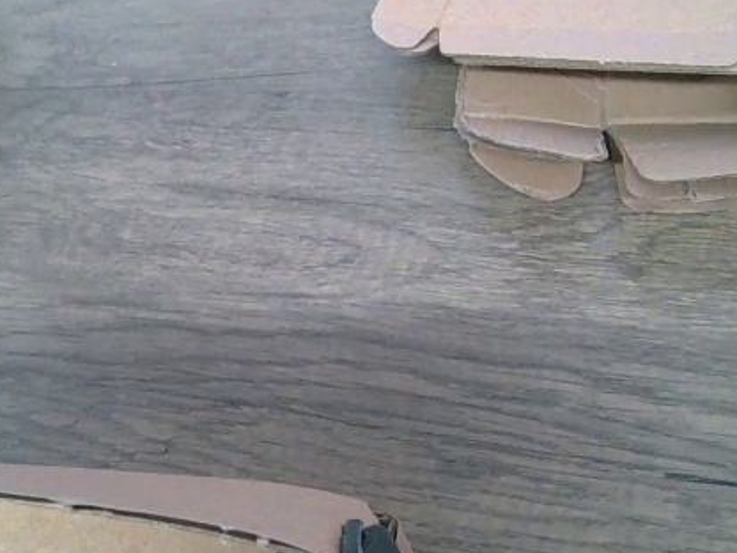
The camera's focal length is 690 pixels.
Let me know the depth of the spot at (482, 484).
23.0 cm or so.
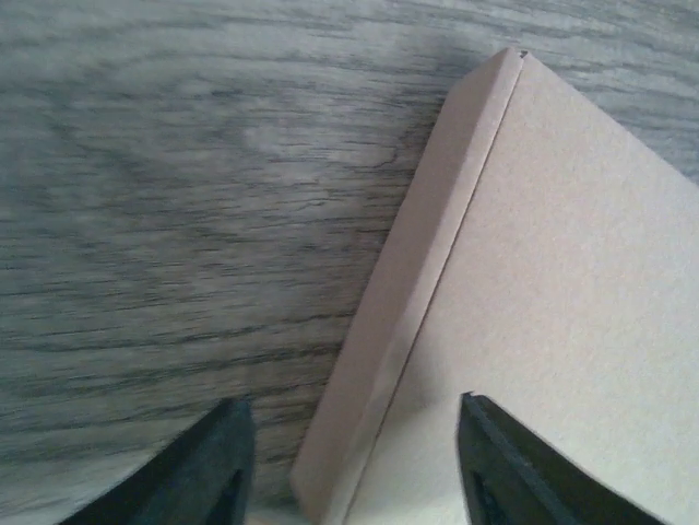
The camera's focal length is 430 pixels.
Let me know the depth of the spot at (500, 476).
7.5 cm or so.
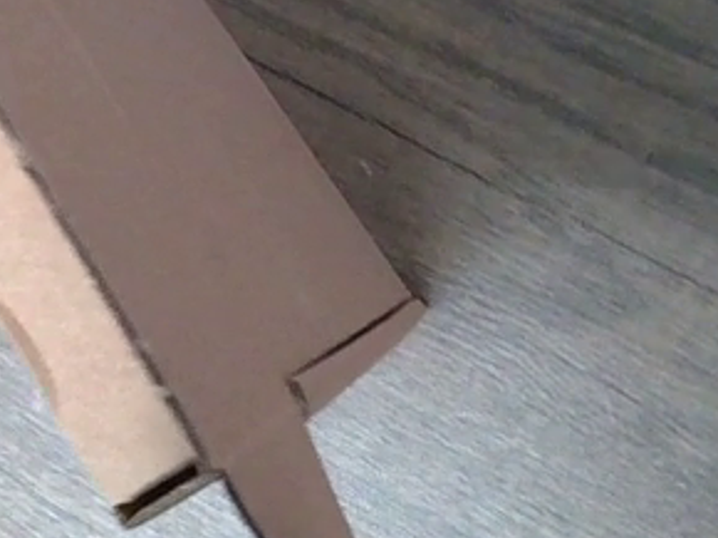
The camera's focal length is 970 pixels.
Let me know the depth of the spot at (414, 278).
24.9 cm or so.
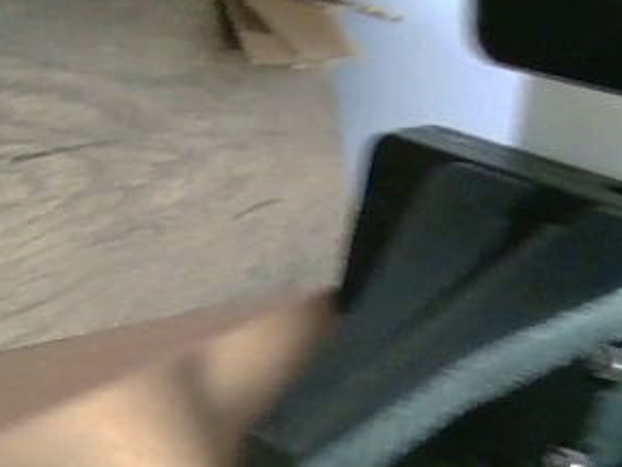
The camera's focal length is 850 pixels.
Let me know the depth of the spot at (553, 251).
14.8 cm or so.
